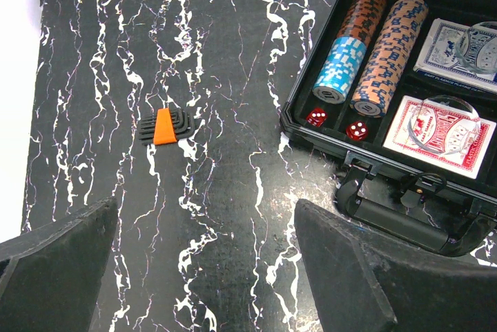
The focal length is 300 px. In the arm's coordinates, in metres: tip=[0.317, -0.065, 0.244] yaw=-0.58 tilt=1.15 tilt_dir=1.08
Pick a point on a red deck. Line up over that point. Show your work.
Red deck: at (439, 135)
Going straight down, the gripper lands at: (244, 231)
Gap right in the image ≈ 0.212 m
Gap up in the image ≈ 0.093 m
Image right, in the arm's axes = (cos(yaw), sin(yaw)) = (cos(-0.58), sin(-0.58)) = (0.836, -0.548)
Image up, in the arm's axes = (-sin(yaw), cos(yaw)) = (0.548, 0.836)
Move = gap right × image right + gap up × image up = 0.212 × (0.836, -0.548) + 0.093 × (0.548, 0.836) = (0.228, -0.038) m
Target = tip + move = (0.317, -0.065) + (0.228, -0.038) = (0.545, -0.103) m
Length of the move = √(0.228² + (-0.038)²) = 0.231 m
Lined up to begin with (within 0.02 m)? 0.231 ≥ 0.02, so no
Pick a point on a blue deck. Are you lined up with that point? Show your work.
Blue deck: at (464, 45)
Going straight down, the gripper lands at: (244, 231)
Gap right in the image ≈ 0.254 m
Gap up in the image ≈ 0.195 m
Image right, in the arm's axes = (cos(yaw), sin(yaw)) = (cos(-0.58), sin(-0.58)) = (0.836, -0.548)
Image up, in the arm's axes = (-sin(yaw), cos(yaw)) = (0.548, 0.836)
Move = gap right × image right + gap up × image up = 0.254 × (0.836, -0.548) + 0.195 × (0.548, 0.836) = (0.319, 0.024) m
Target = tip + move = (0.317, -0.065) + (0.319, 0.024) = (0.636, -0.041) m
Length of the move = √(0.319² + 0.024²) = 0.320 m
Lined up (within 0.02 m)? 0.320 ≥ 0.02, so no
